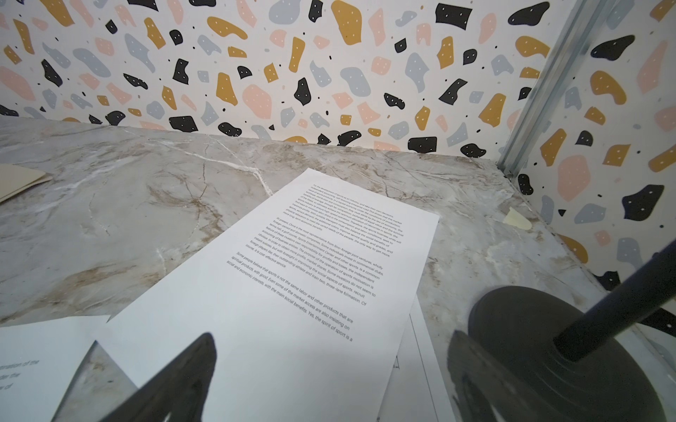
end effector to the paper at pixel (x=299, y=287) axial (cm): 10.7
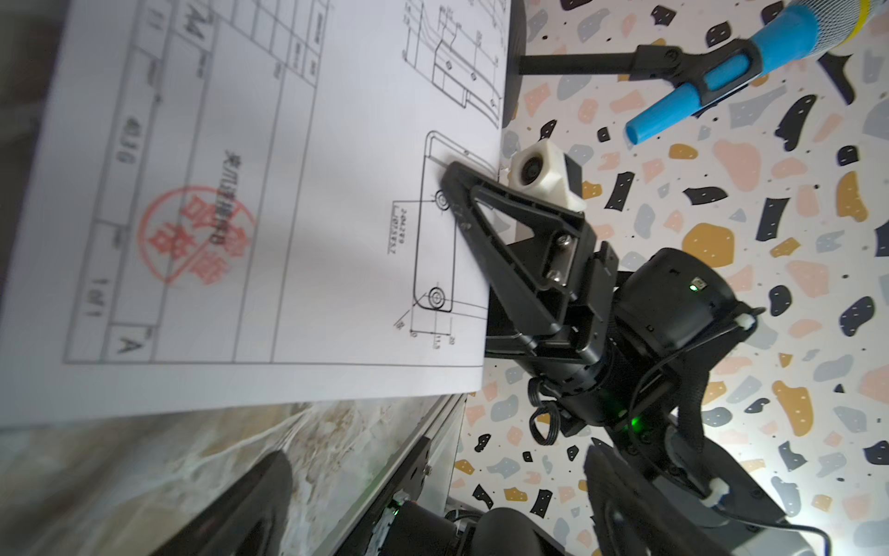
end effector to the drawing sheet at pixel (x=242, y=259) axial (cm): 1.7
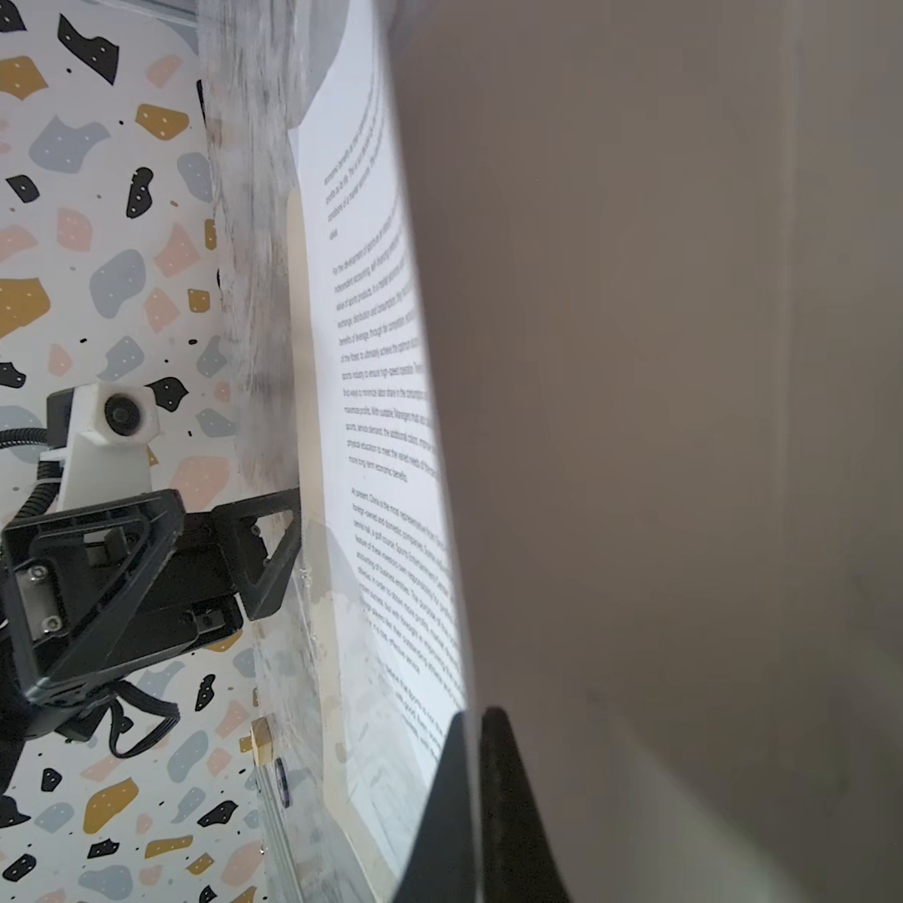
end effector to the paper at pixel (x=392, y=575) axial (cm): 5.8
